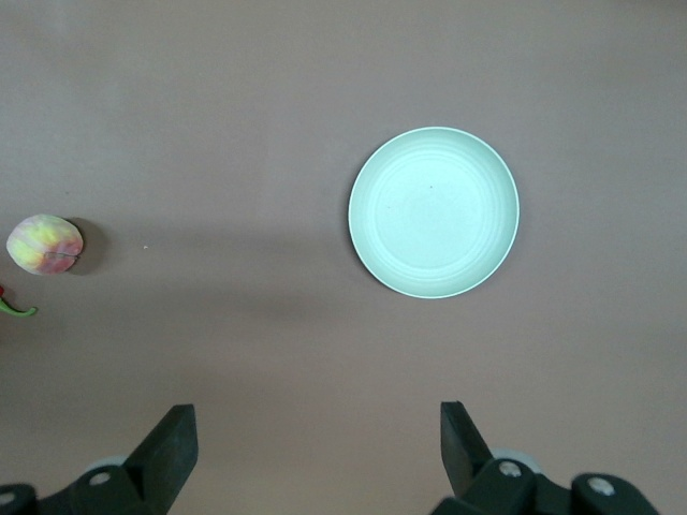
Query: L/R offset to the green plate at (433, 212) from the tips? (Unit: inches) Just the number. Count right as positive.
Result: 5.2
Query: From the fingertips, how far forward (along the gripper axis) is the green plate? (Unit: inches) Just the number.
Result: 16.1
Query: vertical distance from gripper axis to the green plate (end-effector frame)? (Unit: inches) Just the number. Positive means up.
Result: 3.0
